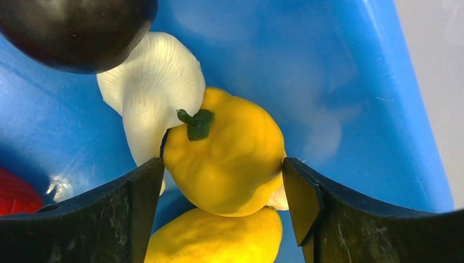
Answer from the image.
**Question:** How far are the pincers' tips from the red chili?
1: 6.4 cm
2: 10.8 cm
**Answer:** 2

